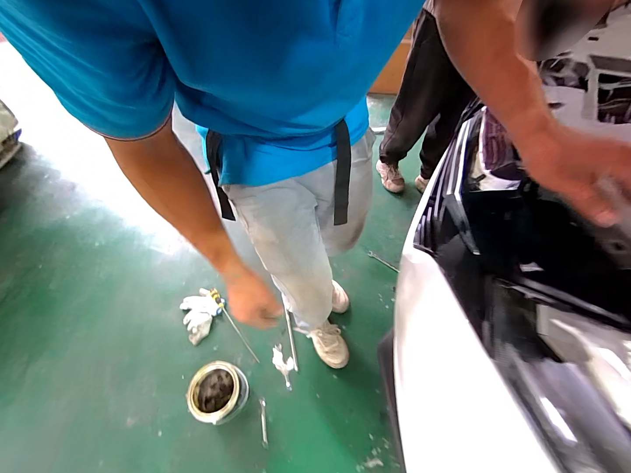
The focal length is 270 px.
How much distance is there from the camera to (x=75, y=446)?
3.025ft

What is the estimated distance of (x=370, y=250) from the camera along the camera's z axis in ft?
4.251

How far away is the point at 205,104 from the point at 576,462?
583 millimetres

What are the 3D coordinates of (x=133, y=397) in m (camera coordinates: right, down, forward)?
(-0.660, 0.583, 0.982)

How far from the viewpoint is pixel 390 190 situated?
146.3cm

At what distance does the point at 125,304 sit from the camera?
1192 mm

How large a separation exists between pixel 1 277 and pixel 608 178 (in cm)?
218.1

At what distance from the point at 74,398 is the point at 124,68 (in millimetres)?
1301

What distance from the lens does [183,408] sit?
95.9cm

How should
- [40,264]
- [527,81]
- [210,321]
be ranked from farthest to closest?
[40,264] → [210,321] → [527,81]

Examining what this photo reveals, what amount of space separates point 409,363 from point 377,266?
68.4 cm

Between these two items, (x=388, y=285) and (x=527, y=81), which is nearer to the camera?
(x=527, y=81)

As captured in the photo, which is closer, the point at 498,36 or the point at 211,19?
the point at 211,19

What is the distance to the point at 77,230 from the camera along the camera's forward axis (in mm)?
1443

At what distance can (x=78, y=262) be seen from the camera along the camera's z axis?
1338mm

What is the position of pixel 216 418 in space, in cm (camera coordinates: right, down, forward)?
(-29.5, 54.2, 80.5)

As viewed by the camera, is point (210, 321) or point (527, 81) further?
point (210, 321)

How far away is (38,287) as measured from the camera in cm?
127.1

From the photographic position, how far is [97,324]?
1.147m

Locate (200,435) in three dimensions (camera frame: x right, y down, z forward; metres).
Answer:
(-0.384, 0.664, 0.902)

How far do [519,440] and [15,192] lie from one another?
8.369ft

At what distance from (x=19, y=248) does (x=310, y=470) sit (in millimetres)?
1801

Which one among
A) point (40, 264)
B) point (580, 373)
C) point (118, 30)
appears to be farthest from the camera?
point (40, 264)
